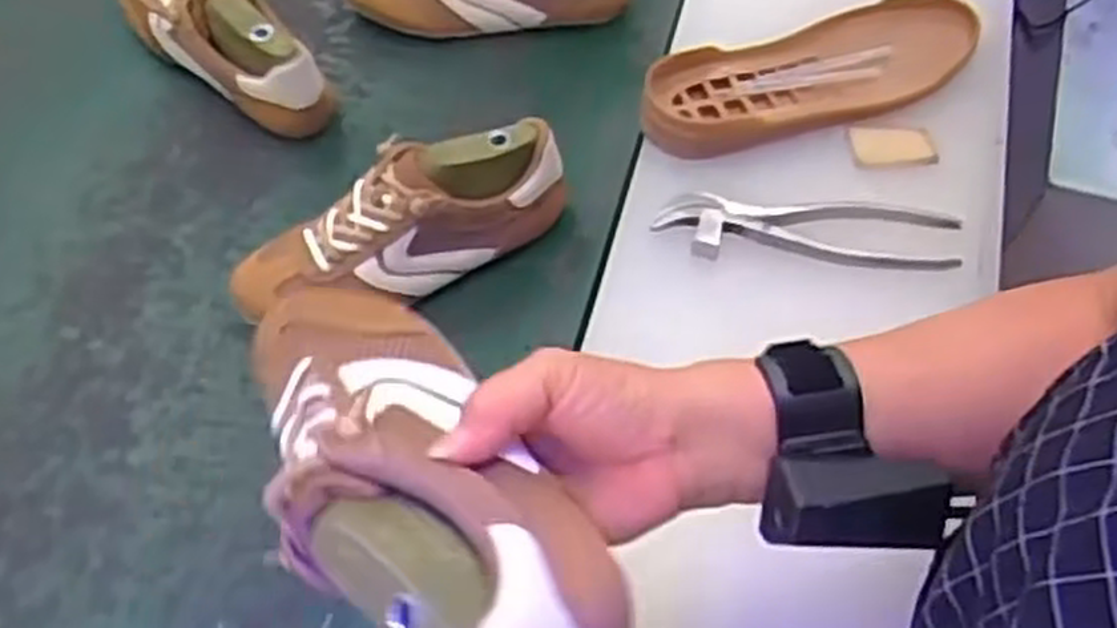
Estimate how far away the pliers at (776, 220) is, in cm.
69.7
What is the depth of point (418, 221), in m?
0.69
